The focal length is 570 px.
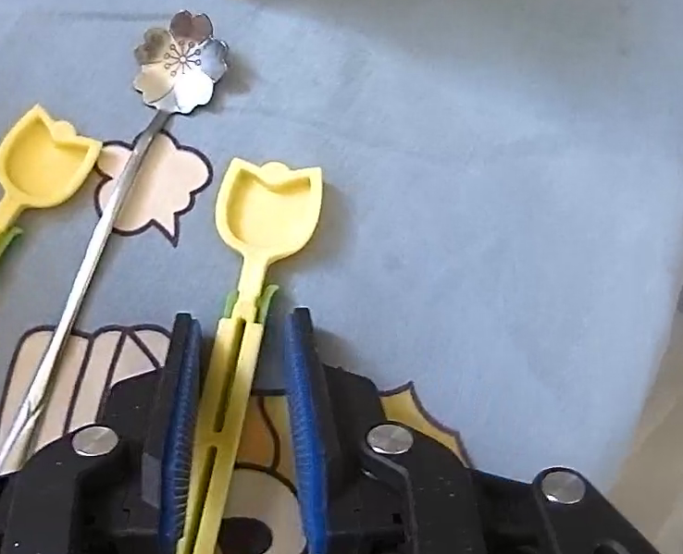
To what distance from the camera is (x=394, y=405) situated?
131 mm

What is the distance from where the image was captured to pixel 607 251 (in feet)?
0.49

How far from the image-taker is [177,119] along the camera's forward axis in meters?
0.14

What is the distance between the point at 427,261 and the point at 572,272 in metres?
0.04

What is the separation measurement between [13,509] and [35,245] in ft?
0.28

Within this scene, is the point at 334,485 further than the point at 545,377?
No

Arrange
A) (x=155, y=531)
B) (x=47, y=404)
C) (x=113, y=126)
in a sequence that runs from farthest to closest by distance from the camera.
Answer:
(x=113, y=126) > (x=47, y=404) > (x=155, y=531)

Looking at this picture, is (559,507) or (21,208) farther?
(21,208)

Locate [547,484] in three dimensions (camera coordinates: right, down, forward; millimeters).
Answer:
(31, 31, 76)

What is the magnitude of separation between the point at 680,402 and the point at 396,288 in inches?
31.57

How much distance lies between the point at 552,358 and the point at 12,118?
6.27 inches

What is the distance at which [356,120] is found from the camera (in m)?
0.15

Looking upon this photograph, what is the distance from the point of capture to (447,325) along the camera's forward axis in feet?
0.45

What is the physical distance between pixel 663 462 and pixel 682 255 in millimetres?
724

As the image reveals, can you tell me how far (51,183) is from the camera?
0.420ft

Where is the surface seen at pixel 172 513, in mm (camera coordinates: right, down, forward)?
(-22, 34, 73)

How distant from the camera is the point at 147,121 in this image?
0.465 ft

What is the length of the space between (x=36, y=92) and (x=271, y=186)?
0.07 m

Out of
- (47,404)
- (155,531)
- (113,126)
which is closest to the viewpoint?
(155,531)

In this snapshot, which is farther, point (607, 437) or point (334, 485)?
point (607, 437)

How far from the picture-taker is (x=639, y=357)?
14.4cm

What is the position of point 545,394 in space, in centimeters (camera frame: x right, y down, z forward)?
(5.2, 3.0, 13.6)

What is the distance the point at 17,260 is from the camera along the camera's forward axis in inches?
4.95
